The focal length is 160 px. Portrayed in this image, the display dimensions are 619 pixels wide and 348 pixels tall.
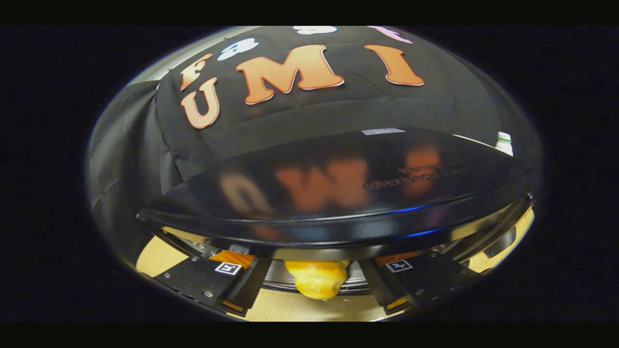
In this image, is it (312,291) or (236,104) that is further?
(236,104)

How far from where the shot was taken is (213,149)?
72.2 centimetres

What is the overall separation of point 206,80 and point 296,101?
0.511 m

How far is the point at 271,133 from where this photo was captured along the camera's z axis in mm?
655

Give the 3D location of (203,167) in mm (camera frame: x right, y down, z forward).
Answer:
(-669, -90, 795)

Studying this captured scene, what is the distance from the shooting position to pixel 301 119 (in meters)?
0.609

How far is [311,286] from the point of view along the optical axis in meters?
0.093

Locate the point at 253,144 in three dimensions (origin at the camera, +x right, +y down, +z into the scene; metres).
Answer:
(-0.285, -0.195, 0.691)

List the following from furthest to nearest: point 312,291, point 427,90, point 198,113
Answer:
point 198,113 > point 427,90 > point 312,291

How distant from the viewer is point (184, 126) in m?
0.632

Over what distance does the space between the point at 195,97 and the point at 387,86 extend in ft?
3.009

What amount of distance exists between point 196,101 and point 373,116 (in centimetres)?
87.4

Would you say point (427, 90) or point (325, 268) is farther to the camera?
point (427, 90)

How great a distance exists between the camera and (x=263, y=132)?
654 millimetres

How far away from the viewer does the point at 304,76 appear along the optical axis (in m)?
0.498

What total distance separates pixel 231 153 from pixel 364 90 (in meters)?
0.710

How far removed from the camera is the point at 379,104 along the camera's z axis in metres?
0.526
